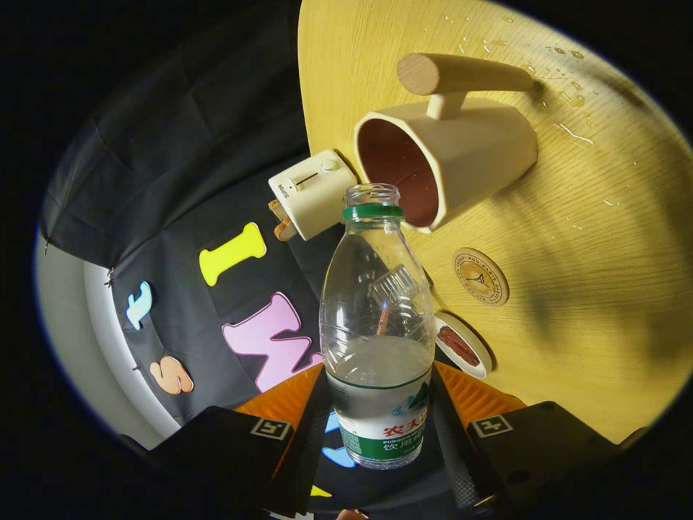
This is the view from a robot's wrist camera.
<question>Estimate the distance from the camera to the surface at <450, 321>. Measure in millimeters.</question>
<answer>378</answer>
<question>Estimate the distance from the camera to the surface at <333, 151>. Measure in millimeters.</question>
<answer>461</answer>
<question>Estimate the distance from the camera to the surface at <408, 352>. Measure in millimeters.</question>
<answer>96</answer>
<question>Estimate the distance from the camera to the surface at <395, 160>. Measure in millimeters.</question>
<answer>149</answer>
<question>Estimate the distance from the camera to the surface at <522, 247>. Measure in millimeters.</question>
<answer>178</answer>
